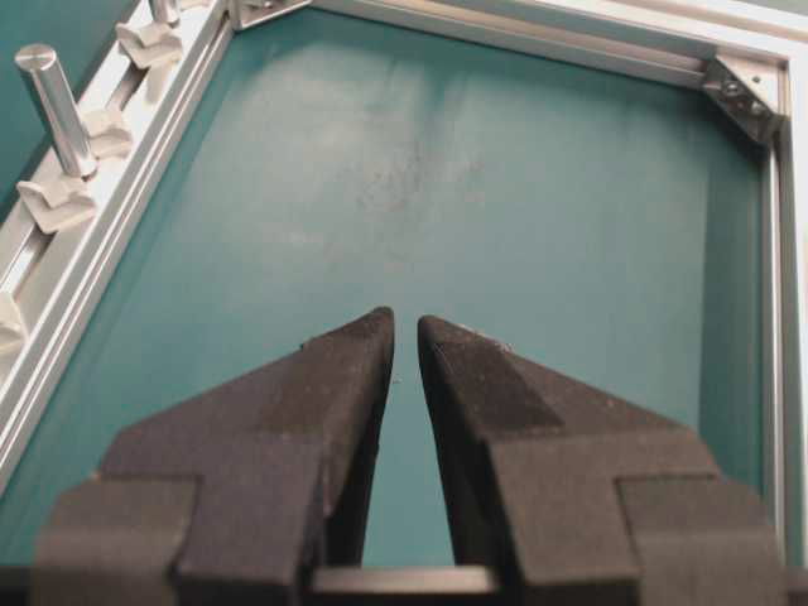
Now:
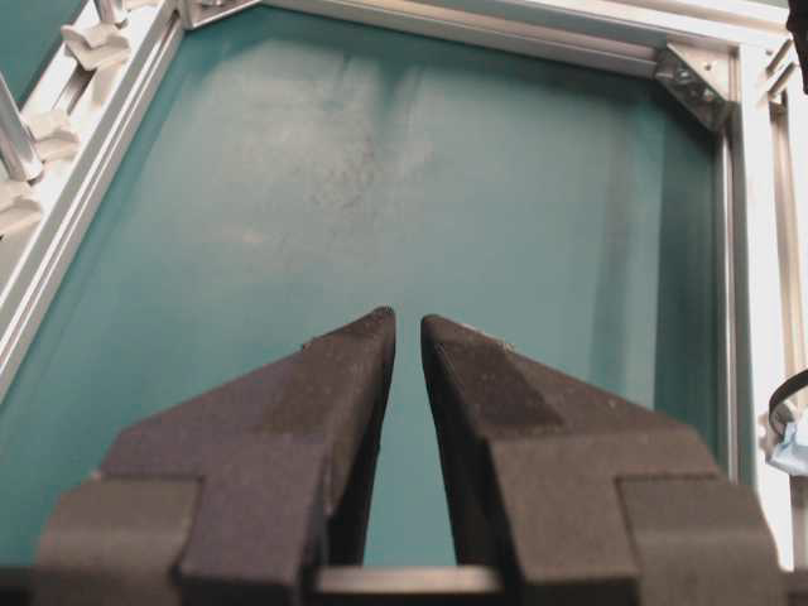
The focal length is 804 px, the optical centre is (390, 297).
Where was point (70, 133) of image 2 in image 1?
[123, 130]
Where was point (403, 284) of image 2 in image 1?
[448, 289]
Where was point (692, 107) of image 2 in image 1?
[739, 120]
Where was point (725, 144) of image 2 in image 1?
[772, 156]
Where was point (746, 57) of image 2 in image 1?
[796, 70]
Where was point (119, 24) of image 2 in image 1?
[172, 24]
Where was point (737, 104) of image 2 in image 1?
[786, 117]
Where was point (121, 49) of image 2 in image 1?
[174, 49]
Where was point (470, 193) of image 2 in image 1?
[515, 200]
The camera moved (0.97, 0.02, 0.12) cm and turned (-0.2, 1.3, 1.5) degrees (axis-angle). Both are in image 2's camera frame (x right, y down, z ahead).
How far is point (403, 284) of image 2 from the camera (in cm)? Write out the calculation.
Match in image 1: (448, 289)
Lens distortion: small
With the camera's turn undone = (448, 289) rotated by (0.2, -1.3, -1.5) degrees = (429, 285)
Shift in x = 429 - 403 = 26 px
Pixels from centre = 429 - 390 = 39 px
Depth = (focal length * move right - pixels from centre * move ahead) / shift = (804 * 0.97 - 39 * 0.12) / 26 = (779.88 - 4.68) / 26 = 775.2 / 26 = 29.8 cm
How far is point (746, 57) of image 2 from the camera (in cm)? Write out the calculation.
Match in image 1: (796, 70)
Lens distortion: small
With the camera's turn undone = (796, 70) rotated by (0.2, -1.3, -1.5) degrees = (768, 59)
Shift in x = 768 - 746 = 22 px
Pixels from centre = 768 - 390 = 378 px
Depth = (focal length * move right - pixels from centre * move ahead) / shift = (804 * 0.97 - 378 * 0.12) / 22 = (779.88 - 45.36) / 22 = 734.52 / 22 = 33.4 cm
